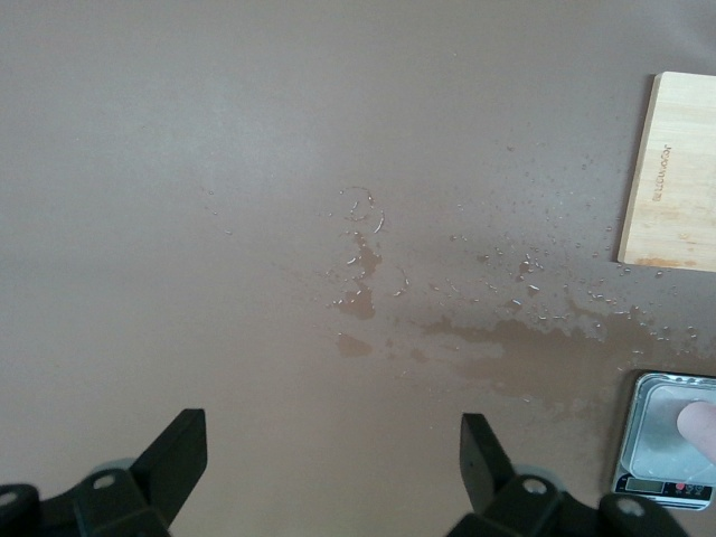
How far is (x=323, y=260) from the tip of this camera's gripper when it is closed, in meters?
0.427

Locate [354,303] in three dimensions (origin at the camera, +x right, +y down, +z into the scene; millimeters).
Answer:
(-10, 42, 593)

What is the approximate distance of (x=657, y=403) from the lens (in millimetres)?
580

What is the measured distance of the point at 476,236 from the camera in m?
0.576

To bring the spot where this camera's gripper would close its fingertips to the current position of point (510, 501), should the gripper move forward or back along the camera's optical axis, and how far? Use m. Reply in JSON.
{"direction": "back", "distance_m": 0.065}

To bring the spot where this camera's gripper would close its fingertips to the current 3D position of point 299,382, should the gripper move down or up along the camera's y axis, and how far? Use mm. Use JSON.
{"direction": "down", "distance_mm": 92}

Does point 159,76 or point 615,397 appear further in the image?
point 615,397

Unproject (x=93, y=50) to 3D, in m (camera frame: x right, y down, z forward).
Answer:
(-0.333, -0.276, 0.533)

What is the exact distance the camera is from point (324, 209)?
570 mm

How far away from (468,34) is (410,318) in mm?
369

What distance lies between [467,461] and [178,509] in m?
0.091

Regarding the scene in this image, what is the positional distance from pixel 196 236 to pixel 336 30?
1.037 feet

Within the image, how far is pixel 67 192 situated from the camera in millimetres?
564

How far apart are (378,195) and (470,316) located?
0.207m

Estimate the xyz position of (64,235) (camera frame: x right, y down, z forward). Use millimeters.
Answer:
(-397, -51, 575)

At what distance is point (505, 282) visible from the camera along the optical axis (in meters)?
0.588

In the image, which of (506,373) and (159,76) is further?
(506,373)

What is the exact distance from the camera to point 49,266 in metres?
0.582

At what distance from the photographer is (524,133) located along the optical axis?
0.553 meters

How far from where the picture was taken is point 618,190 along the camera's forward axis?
566mm

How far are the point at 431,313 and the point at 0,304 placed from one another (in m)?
0.592

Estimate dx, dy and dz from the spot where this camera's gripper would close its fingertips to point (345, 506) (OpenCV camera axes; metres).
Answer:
(-0.014, 0.289, 0.486)

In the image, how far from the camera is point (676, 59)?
1.762ft

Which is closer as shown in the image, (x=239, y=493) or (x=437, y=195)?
(x=437, y=195)

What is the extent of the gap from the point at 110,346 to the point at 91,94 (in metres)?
0.334
